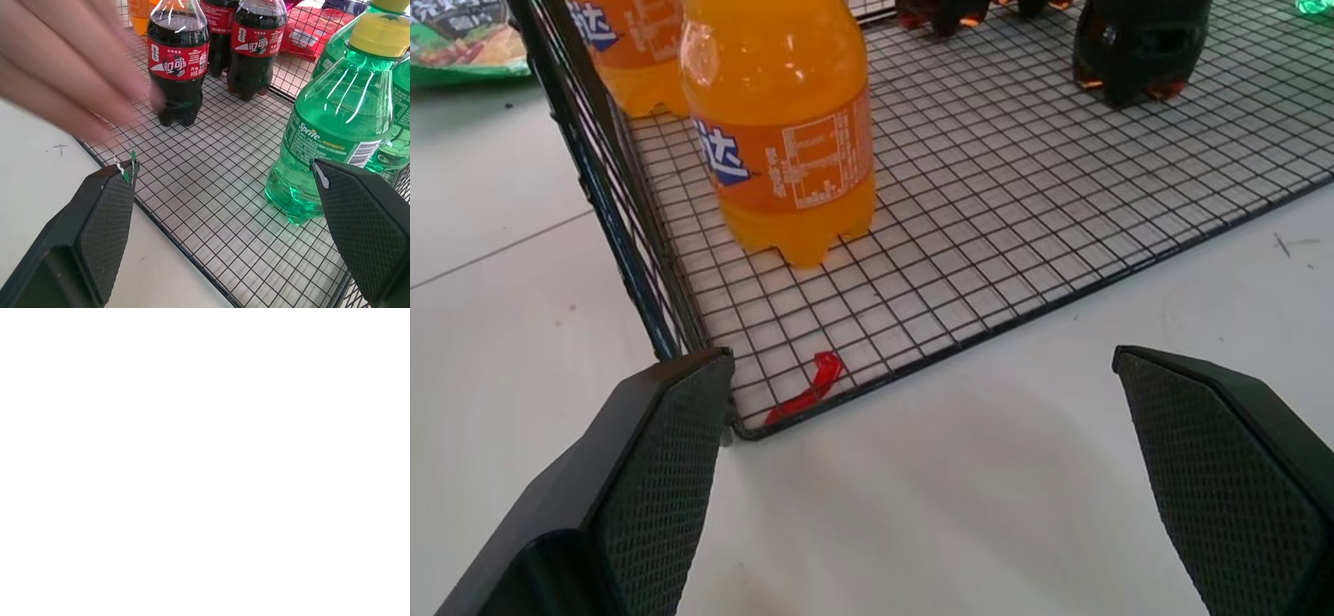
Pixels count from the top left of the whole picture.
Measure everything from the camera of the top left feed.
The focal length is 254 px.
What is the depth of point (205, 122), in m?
0.32
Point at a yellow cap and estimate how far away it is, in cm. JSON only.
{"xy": [382, 33], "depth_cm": 12.8}
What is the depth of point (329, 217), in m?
0.09
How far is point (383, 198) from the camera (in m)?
0.07
